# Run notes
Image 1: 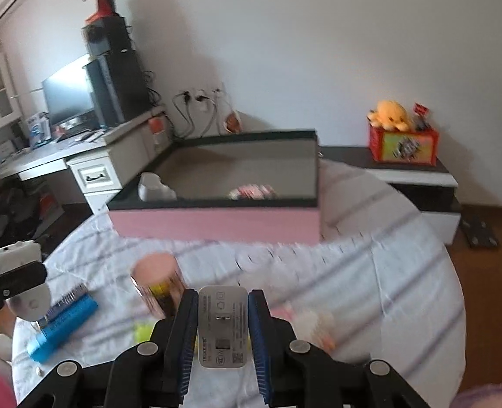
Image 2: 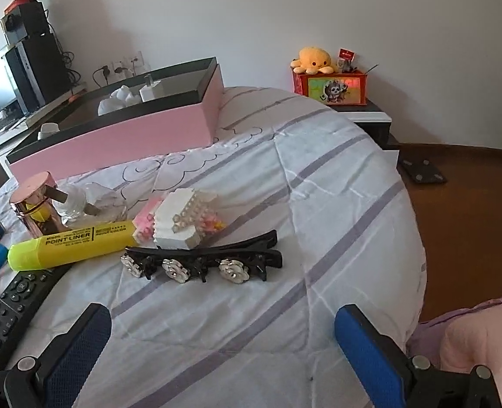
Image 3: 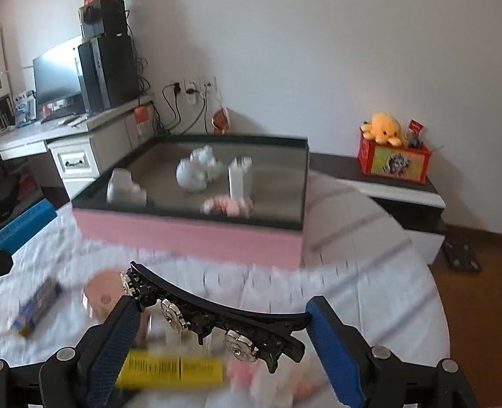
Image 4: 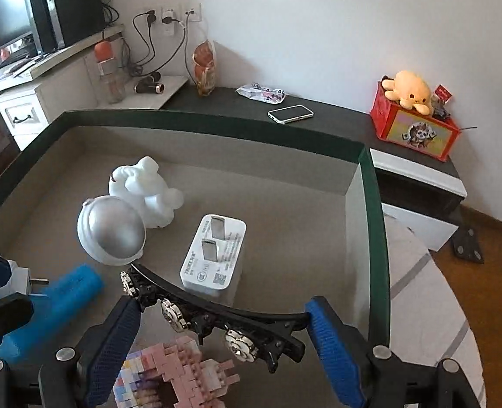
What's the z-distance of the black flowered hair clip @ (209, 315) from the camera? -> 10.0 centimeters
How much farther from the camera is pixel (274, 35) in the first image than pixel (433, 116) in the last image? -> 31.4 centimeters
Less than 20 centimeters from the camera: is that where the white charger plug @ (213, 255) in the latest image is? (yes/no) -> yes
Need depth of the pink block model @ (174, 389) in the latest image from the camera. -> 9.6 centimeters
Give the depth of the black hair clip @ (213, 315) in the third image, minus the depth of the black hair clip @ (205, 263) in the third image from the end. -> -3.3 centimeters
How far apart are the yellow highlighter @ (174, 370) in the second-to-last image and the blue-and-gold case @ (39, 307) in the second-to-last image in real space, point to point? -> 16.6 centimeters
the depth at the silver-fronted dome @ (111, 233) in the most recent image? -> 14.2 centimeters
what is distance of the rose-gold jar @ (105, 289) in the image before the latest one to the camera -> 17.7 centimeters
